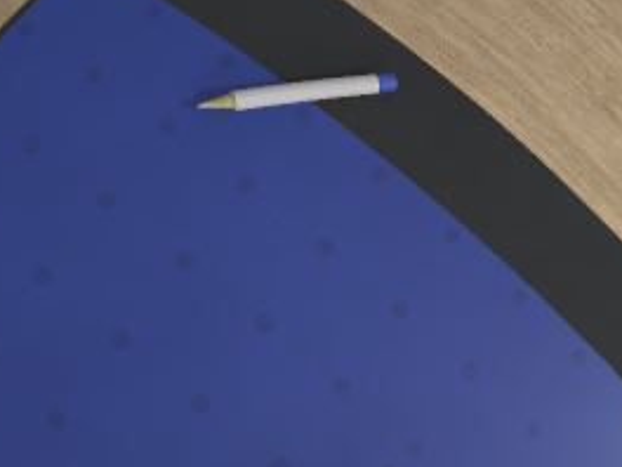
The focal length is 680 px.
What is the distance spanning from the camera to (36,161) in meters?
0.325

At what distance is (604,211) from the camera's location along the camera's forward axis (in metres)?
1.173

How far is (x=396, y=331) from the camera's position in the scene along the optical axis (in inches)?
13.48

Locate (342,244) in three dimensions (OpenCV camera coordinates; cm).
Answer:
(1.6, 0.5, 34.7)

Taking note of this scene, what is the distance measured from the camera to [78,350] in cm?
30.9

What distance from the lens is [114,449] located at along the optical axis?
302 mm

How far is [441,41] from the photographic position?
1.178 m

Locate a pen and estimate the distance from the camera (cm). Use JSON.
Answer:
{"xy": [305, 90], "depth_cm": 35.1}

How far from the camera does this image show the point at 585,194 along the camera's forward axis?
1.171 m

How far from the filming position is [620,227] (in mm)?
1174
